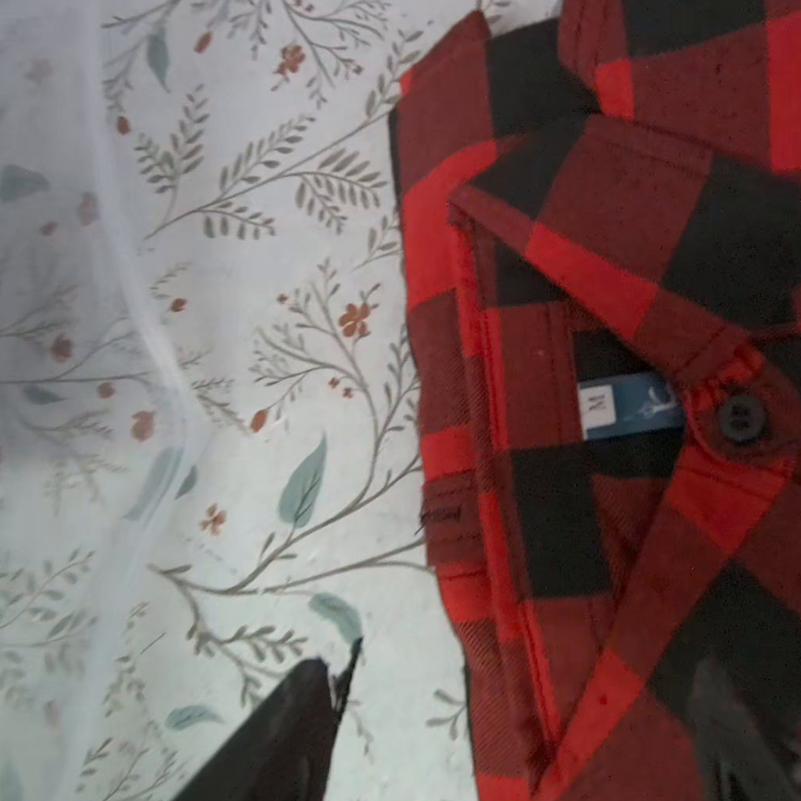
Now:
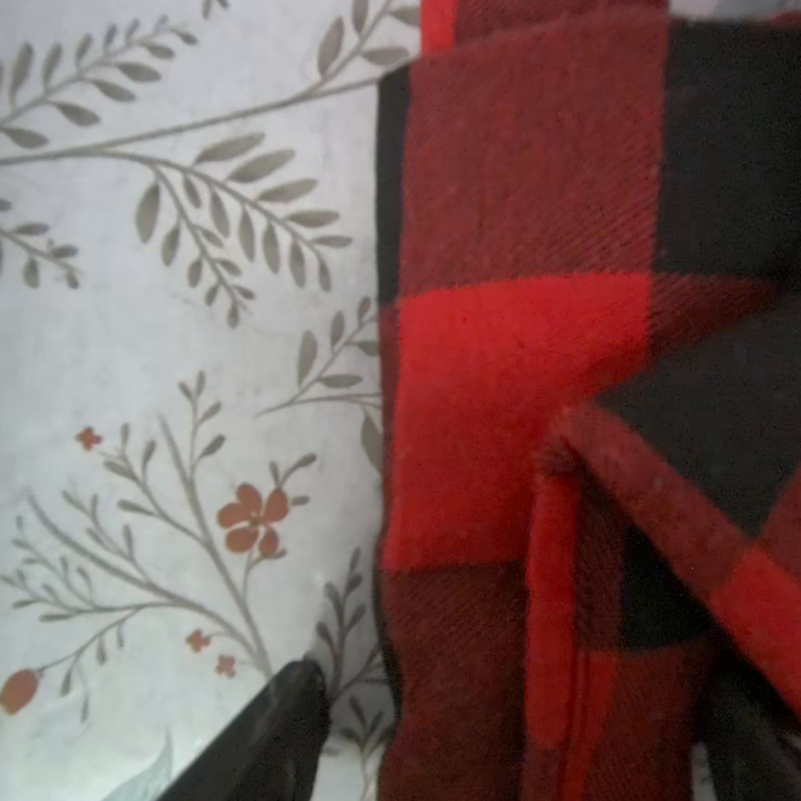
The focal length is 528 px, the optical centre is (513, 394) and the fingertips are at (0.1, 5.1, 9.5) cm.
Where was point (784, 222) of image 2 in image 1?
[553, 99]
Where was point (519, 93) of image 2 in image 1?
[434, 93]
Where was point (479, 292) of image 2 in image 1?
[433, 171]
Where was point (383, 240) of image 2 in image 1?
[394, 174]
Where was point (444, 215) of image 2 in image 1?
[414, 153]
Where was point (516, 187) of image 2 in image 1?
[437, 129]
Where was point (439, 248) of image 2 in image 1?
[414, 168]
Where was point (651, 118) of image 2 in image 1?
[482, 80]
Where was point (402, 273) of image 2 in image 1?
[402, 184]
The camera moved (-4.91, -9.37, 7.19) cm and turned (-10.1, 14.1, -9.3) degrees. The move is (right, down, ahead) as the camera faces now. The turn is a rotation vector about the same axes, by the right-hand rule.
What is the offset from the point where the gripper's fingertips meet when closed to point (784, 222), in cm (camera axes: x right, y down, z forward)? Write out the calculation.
In image 1: (553, 99)
Lens distortion: small
With the camera's turn undone = (553, 99) rotated by (10.1, -14.1, 9.3) degrees = (481, -37)
Shift in x = 481 - 784 = -303 px
Pixels from centre = 481 - 513 = -32 px
Depth = (focal length * move right - pixels from centre * move ahead) / shift = (528 * (-4.91) - (-32) * 7.19) / (-303) = (-2592.48 - (-230.08)) / (-303) = -2362.4 / (-303) = 7.8 cm
Right of the camera = (x - centre x) * depth / focal length = (784 - 513) * 7.8 / 528 = 4.0 cm
Down from the camera = (y - centre y) * depth / focal length = (222 - 394) * 7.8 / 528 = -2.5 cm
Offset = (right, down, depth) - fingertips = (4.0, -2.5, 7.8) - (0.1, 5.1, 9.5) = (3.9, -7.6, -1.7) cm
If I closed now, would that point be between the fingertips? no
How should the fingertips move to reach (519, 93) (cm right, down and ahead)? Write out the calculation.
In image 1: (434, 93)
Lens distortion: small, but non-square pixels can throw off triangulation
Depth by eye ≈ 8.4 cm
Right of the camera ≈ 0.1 cm
Down from the camera ≈ -4.5 cm
Offset = (right, down, depth) - fingertips = (0.1, -4.5, 8.4) - (0.1, 5.1, 9.5) = (0.0, -9.6, -1.1) cm
If I closed now, would that point be between the fingertips? no
